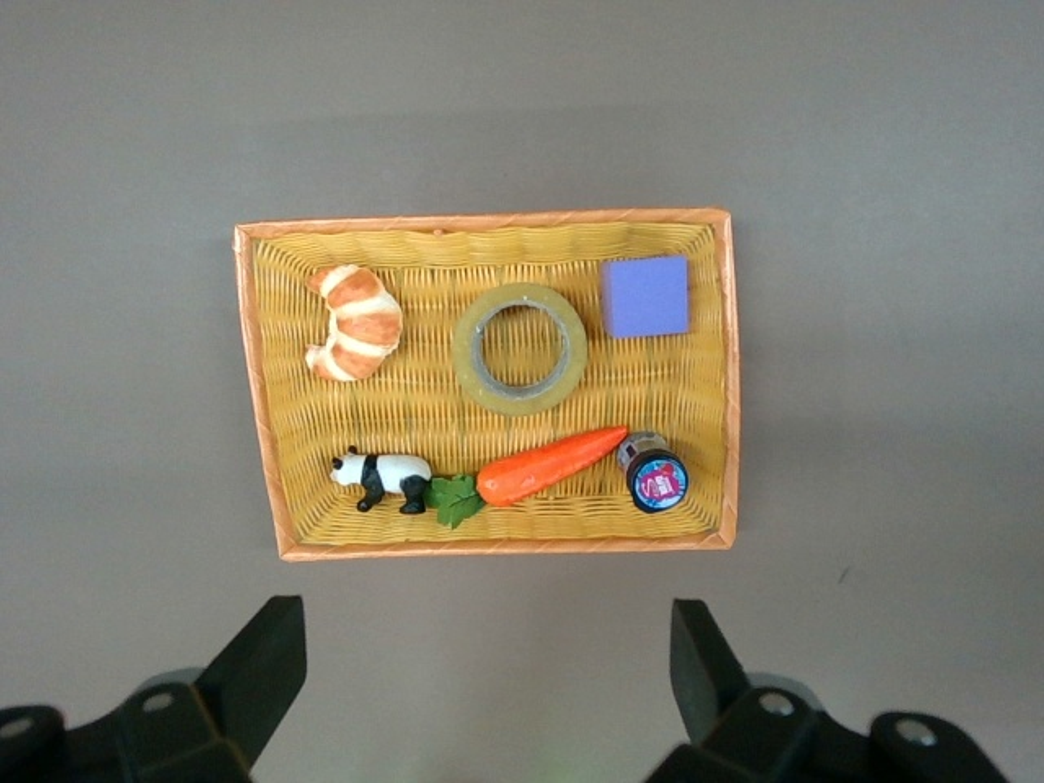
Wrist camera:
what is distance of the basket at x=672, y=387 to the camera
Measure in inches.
~22.6 in.
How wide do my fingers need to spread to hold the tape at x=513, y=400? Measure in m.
~0.110 m.
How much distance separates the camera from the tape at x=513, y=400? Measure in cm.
~53.0 cm.
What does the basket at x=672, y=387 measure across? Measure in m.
~0.277 m.
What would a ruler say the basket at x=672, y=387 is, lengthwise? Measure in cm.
~39.6 cm.
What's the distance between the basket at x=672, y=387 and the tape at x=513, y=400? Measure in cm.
~15.1 cm.
